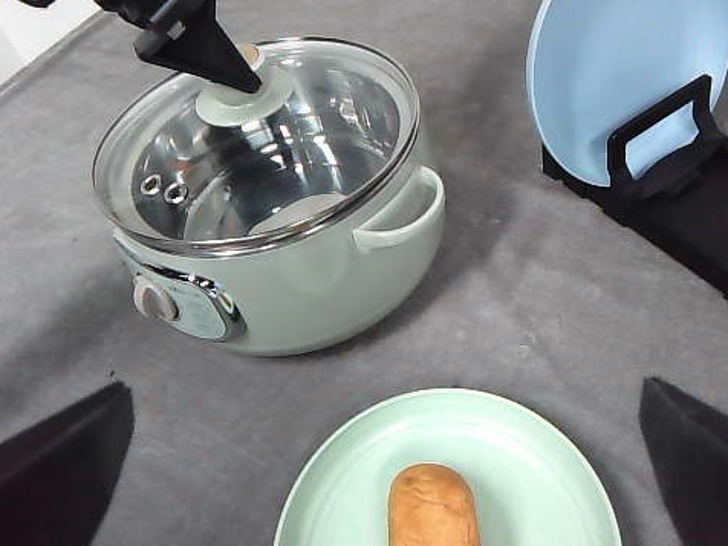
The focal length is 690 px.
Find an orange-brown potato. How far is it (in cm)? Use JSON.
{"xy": [436, 545], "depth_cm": 36.4}
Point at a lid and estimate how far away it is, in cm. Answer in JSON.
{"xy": [208, 169], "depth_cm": 59.5}
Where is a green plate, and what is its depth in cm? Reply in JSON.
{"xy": [551, 540], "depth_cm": 40.6}
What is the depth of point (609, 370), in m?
0.479
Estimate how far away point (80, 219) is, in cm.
69.7
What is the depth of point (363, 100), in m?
0.564
